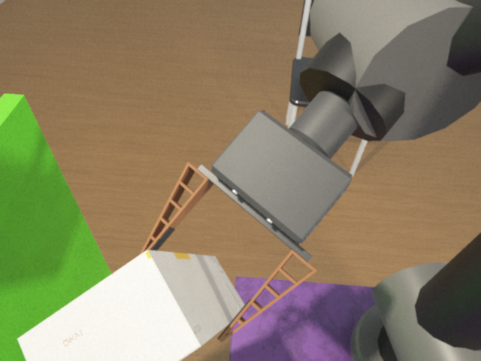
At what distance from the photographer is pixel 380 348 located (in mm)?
499

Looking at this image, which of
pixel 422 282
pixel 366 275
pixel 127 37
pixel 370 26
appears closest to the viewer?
pixel 370 26

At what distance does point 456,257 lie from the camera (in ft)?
1.20

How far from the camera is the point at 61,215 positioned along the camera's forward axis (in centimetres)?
46.0

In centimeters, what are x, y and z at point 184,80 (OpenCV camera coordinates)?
(-40.0, -71.1, 259.4)

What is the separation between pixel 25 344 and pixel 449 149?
2.46m

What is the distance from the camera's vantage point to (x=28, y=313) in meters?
0.40

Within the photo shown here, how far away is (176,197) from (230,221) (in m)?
1.52

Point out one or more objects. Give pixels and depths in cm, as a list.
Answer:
- box [140,313]: 19.7 cm

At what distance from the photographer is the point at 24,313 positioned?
396 mm

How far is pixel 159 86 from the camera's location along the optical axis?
253.5cm

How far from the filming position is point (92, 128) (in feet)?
7.29

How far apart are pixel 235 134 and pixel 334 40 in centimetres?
196.8

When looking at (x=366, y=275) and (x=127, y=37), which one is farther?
(x=127, y=37)

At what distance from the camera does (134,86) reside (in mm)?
2525

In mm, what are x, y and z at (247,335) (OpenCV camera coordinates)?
(11, 232, 545)

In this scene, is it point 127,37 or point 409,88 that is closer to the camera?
point 409,88

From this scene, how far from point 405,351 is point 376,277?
131.0cm
